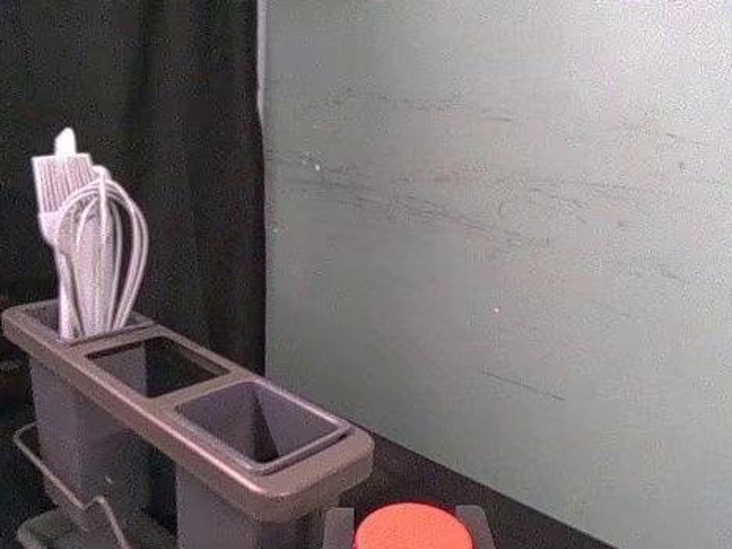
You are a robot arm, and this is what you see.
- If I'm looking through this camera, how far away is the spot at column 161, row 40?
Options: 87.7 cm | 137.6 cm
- 87.7 cm
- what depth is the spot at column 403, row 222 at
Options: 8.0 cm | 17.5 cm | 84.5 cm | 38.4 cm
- 84.5 cm
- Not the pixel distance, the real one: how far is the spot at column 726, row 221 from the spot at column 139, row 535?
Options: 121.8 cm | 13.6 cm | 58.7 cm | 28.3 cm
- 58.7 cm
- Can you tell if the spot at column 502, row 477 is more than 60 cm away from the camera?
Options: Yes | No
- Yes
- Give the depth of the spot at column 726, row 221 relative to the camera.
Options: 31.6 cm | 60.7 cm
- 60.7 cm
